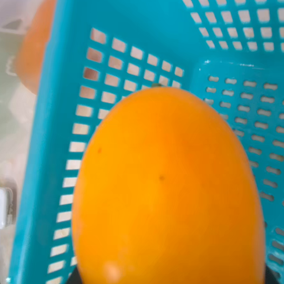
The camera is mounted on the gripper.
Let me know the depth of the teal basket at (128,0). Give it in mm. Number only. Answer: 119
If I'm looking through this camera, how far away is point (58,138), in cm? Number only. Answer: 12.7
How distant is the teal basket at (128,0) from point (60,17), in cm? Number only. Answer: 3.7
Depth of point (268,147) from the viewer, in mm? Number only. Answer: 130
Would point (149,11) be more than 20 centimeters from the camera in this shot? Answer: no
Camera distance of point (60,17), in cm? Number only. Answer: 11.3
